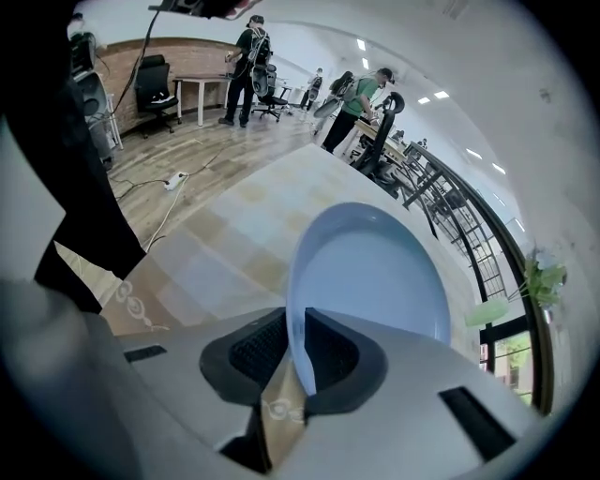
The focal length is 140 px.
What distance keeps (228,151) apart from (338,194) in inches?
71.34

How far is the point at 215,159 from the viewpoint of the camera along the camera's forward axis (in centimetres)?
127.8

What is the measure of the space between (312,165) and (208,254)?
20.6cm

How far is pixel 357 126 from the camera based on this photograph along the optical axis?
158.4 cm

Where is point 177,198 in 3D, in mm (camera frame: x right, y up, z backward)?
(-960, 334, -906)

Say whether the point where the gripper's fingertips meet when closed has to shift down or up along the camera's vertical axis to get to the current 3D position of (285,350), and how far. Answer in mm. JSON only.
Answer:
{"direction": "down", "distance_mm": 30}

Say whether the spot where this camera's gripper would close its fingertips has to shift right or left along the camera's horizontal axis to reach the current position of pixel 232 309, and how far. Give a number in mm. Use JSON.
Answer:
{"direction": "left", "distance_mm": 36}

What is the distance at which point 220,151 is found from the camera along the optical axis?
1385 millimetres

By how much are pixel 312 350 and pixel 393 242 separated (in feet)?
0.57

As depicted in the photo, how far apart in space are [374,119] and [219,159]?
2.35 metres

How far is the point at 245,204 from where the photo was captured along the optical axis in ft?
0.43

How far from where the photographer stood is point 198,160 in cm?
119.5

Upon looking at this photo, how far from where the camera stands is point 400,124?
2.44 meters

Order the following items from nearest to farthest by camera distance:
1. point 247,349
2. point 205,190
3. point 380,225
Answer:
point 247,349, point 380,225, point 205,190

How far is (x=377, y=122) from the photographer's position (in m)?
1.68

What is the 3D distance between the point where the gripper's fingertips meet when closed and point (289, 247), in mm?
50

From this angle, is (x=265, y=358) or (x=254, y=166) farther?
(x=254, y=166)

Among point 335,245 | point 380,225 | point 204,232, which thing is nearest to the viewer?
point 204,232

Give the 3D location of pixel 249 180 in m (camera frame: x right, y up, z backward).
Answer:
(-0.055, 0.068, -0.150)

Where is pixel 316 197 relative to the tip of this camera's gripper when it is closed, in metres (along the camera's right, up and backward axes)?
(0.030, 0.107, -0.069)

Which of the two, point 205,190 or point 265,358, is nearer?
point 265,358

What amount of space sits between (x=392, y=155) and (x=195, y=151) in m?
2.42

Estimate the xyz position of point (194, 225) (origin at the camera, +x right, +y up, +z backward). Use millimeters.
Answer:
(-86, 12, -102)

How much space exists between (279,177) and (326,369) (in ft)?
0.64

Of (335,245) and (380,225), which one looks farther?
(380,225)

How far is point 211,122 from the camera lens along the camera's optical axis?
176.2 centimetres

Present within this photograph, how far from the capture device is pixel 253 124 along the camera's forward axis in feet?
6.94
